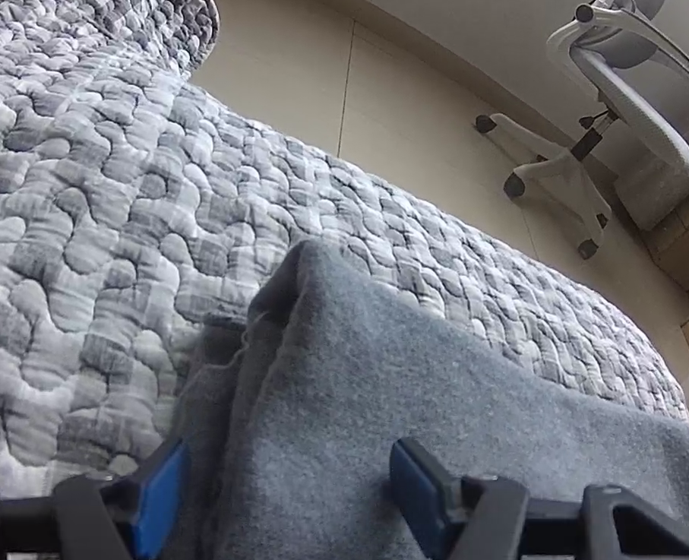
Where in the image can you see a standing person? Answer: no standing person in view
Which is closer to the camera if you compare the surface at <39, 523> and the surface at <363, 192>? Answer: the surface at <39, 523>
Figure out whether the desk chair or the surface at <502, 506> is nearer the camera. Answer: the surface at <502, 506>
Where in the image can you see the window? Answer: can't see any window
